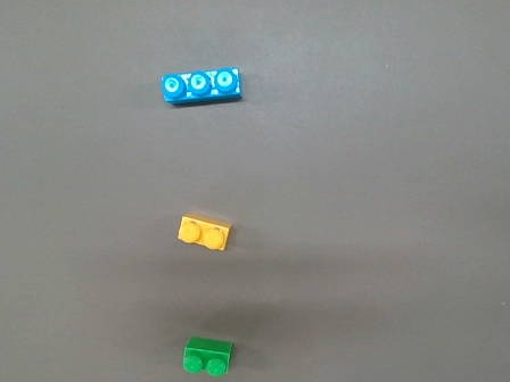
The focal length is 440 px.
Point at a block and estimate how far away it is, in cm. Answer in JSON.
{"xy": [208, 85], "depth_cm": 53.2}
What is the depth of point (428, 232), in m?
0.596
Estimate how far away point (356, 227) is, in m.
0.599
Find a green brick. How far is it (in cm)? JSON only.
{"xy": [208, 354], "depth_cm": 60.3}
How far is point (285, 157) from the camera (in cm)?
58.5
